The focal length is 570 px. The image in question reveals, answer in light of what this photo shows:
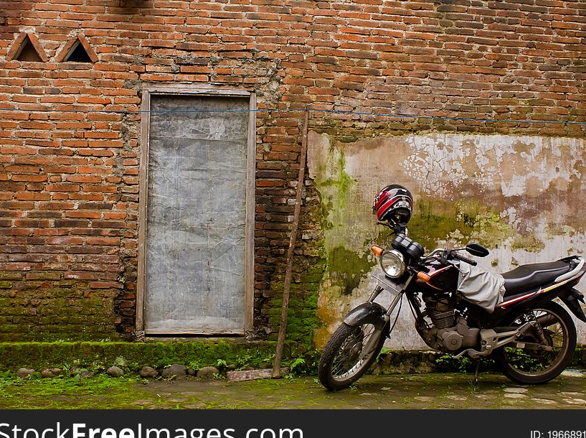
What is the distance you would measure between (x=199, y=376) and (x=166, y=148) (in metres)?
2.15

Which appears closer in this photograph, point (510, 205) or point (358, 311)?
point (358, 311)

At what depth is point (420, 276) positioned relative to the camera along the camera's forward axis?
4.39 meters

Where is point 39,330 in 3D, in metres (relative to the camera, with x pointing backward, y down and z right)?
(-5.22, 1.02, -2.31)

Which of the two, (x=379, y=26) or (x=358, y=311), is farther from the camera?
(x=379, y=26)

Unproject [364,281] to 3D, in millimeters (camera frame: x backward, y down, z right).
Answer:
(-5464, 601, 686)

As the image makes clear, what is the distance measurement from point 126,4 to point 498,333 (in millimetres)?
4436

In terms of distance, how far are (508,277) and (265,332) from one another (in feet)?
7.31

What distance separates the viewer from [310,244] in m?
5.44

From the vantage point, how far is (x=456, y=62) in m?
5.68

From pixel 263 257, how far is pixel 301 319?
686mm

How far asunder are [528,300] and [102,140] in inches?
157

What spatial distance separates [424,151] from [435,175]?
260 mm

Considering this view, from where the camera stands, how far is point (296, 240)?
17.9ft

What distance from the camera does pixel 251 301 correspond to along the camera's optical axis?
17.6ft

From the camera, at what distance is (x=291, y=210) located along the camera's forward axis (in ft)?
17.9

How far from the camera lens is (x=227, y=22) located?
546cm

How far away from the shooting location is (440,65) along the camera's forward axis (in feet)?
18.6

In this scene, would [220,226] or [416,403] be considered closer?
[416,403]

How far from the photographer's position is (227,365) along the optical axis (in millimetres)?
5223

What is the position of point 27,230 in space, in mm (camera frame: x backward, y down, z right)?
(-5251, 109, -2429)
